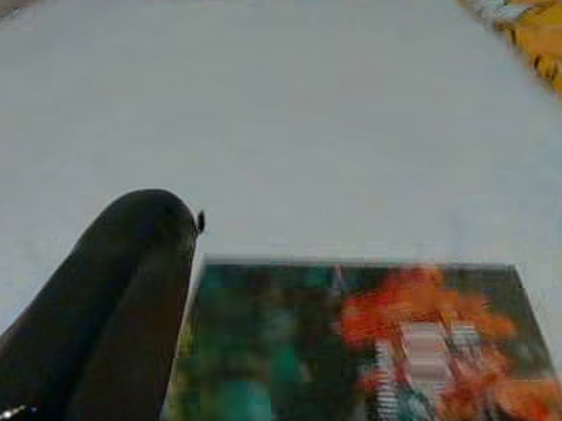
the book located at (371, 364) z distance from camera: 12.8 in.
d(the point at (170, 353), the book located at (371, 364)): 9.8 in.
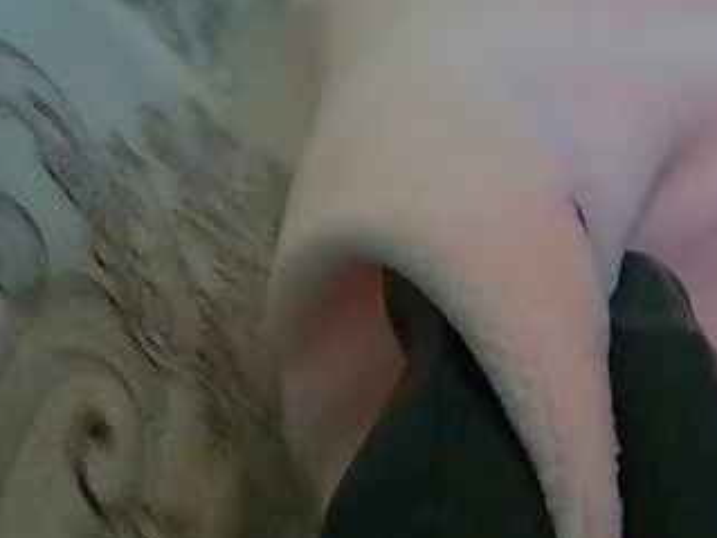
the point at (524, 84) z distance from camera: 3.9 in.
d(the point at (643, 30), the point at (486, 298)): 2.6 in.
